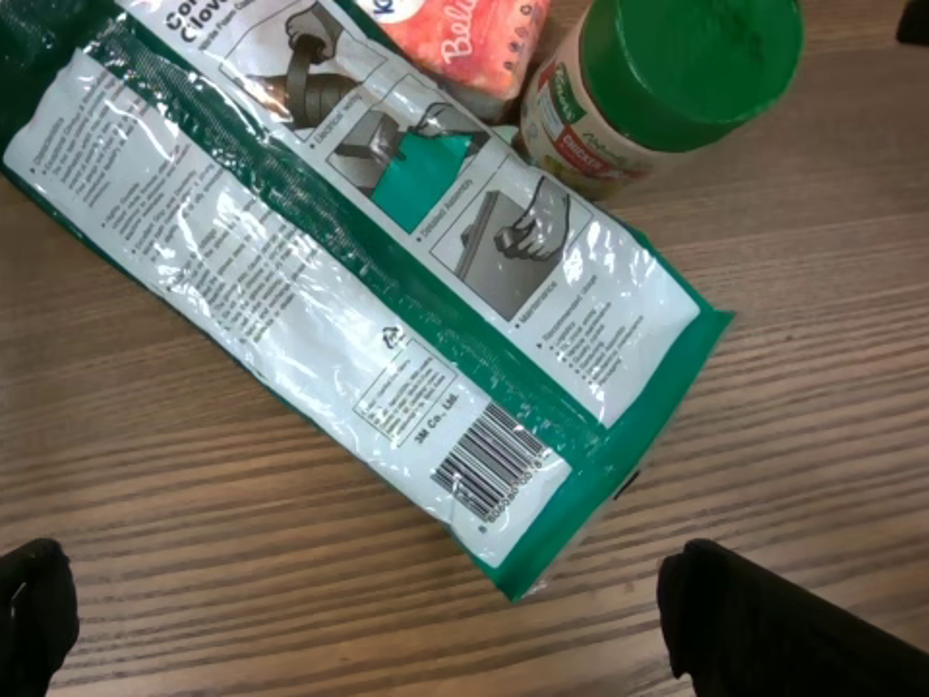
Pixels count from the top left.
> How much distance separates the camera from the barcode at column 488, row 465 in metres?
0.231 m or so.
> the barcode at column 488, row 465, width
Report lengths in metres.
Something like 0.036 m.
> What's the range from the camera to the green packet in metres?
Close to 0.224 m.
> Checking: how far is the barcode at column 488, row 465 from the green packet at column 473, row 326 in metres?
Approximately 0.052 m.
